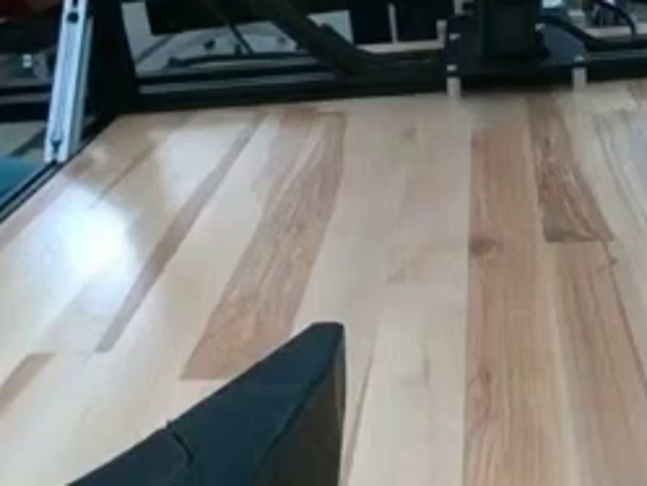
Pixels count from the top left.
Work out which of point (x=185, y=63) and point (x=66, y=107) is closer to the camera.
point (x=66, y=107)

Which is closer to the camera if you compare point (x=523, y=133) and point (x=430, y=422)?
point (x=430, y=422)

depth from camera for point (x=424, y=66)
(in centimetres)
71.6

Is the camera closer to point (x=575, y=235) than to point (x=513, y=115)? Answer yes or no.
yes

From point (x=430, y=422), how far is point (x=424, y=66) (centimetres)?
43.5

